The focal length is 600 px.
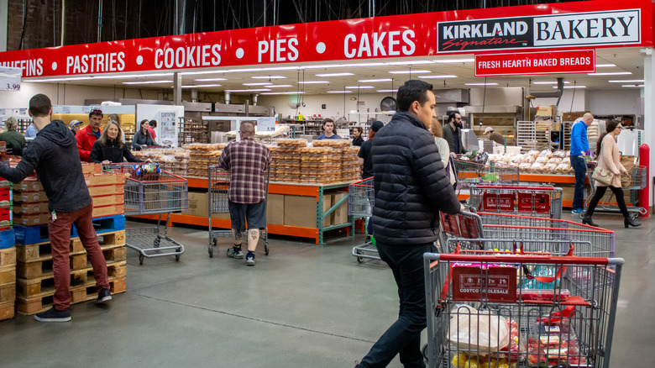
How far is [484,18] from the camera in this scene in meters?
10.1

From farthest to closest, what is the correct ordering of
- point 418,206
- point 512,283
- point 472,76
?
point 472,76
point 418,206
point 512,283

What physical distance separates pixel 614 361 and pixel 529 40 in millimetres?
7032

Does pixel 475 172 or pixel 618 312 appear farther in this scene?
pixel 475 172

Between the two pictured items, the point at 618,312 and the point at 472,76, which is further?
the point at 472,76

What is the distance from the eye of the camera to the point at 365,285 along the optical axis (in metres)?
5.77

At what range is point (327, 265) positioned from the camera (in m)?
6.67

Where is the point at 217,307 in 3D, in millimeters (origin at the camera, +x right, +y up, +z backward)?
(-917, -1028, -4949)

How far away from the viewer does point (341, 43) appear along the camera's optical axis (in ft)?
38.0

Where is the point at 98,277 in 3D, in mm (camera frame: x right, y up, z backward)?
(-1879, -769, -4895)

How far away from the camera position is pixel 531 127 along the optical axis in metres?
13.7

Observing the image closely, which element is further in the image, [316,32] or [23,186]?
[316,32]

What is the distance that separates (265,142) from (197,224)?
2.15 metres

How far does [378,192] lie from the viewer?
3.21 m

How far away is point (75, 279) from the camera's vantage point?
516 cm

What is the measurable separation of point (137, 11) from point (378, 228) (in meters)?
23.1

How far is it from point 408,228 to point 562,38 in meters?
7.79

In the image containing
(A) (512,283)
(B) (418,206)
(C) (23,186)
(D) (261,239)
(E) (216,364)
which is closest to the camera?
(A) (512,283)

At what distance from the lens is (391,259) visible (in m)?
3.14

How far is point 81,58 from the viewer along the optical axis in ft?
50.9

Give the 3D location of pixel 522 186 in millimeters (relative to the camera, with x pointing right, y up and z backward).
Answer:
(1710, -18, -5223)

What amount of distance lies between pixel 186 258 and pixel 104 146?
191 centimetres

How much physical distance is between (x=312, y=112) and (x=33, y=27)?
445 inches
